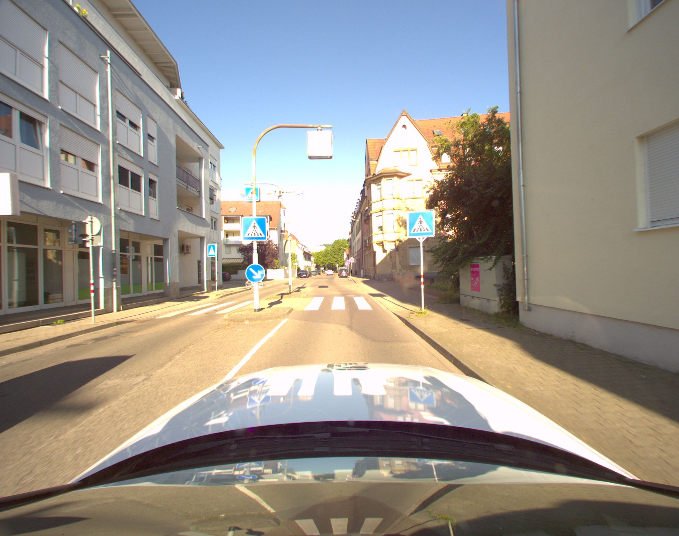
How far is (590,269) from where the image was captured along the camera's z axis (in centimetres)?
420

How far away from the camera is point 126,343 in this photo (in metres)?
5.96

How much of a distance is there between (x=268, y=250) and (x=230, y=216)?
406 inches

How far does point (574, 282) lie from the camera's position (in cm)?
449

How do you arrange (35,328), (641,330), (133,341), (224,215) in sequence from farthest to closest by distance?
(224,215), (35,328), (133,341), (641,330)

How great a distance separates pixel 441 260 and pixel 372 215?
1740 centimetres

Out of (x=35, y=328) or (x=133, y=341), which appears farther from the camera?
(x=35, y=328)

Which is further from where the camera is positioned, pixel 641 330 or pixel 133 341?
pixel 133 341

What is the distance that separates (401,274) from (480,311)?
59.8ft

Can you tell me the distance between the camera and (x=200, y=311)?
10.9 m

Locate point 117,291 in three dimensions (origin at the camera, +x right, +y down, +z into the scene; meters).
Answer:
(-9.22, 0.99, 10.34)

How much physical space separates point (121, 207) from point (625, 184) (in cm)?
1550

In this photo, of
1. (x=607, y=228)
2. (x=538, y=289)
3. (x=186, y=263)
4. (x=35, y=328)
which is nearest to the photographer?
(x=607, y=228)

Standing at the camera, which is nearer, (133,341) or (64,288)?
(133,341)

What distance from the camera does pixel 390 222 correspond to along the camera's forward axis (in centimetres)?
2564

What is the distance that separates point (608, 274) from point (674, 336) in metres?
1.05

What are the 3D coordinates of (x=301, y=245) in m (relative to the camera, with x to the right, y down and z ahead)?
(-13.10, -6.51, 78.50)

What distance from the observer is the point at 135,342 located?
601 centimetres

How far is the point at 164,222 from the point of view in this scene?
1352cm

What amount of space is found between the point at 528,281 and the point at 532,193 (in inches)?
73.4

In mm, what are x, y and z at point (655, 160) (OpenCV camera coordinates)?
(4151, -1401, 3394)

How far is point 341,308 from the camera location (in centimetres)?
951

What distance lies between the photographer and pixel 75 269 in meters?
10.3
